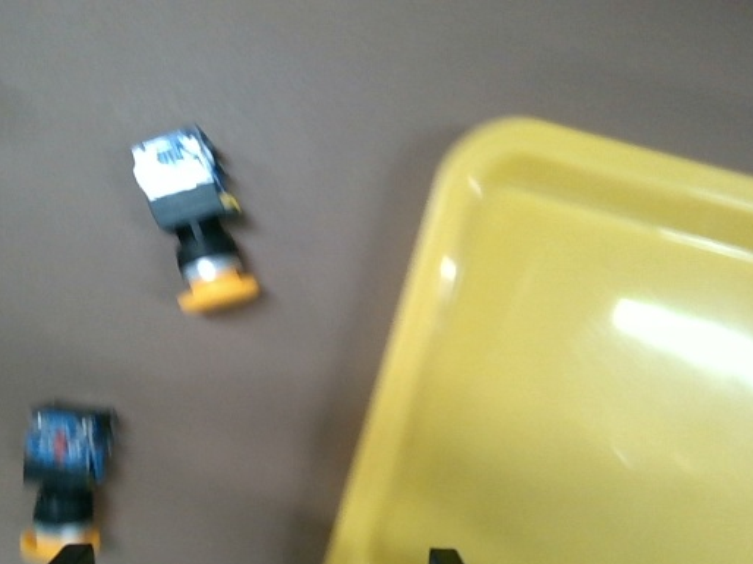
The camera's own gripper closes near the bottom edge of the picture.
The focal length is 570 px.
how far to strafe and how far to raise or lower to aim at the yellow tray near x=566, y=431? Right 0.147 m / up 0.005 m.
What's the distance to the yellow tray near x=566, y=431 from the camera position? ~0.291 m.
